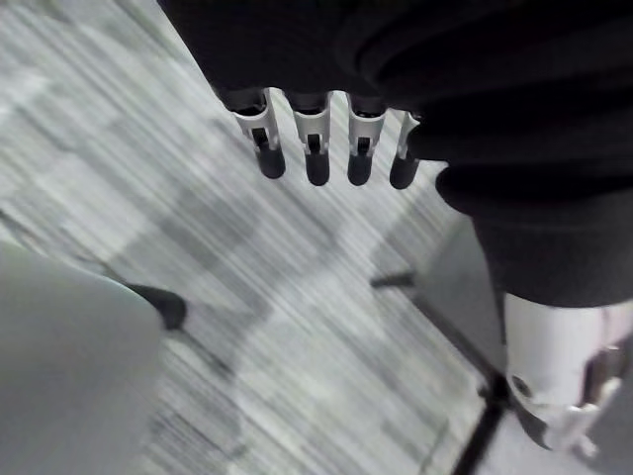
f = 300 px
Distance of the point at <300, 115> relative to the point at <234, 43> in centimetres? Reply in plain English.
Around 5.9 cm, point to point.

Is the gap between the camera and the point at <55, 181> smaller than 80 cm? Reply YES or NO.
YES

Estimate depth: the point at <223, 314>. Give it in centimetres. Reply in plain English.
56.6 cm, roughly.

Distance of the point at <234, 43> from the lens in centimetres? Reply in plain English.
That's 7.2 cm.

Give the depth of the point at <345, 439> relative to the camera. Give it in centimetres. Reply in plain English.
I'd say 61.2 cm.

